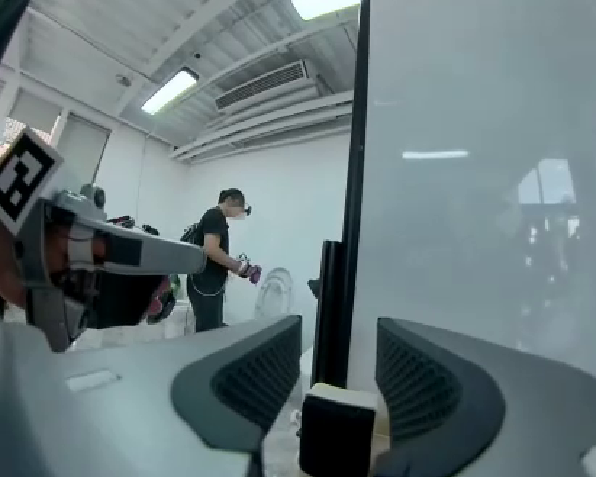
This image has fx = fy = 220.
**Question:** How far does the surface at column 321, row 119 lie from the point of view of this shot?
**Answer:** 2.18 m.

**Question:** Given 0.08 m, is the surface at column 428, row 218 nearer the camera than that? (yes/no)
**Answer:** No.

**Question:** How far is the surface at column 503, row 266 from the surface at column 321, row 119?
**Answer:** 2.43 m.

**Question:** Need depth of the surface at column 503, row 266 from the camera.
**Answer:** 0.15 m.

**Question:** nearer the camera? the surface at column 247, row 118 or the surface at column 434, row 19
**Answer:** The surface at column 434, row 19.

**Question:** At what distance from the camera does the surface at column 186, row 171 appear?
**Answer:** 3.98 m.

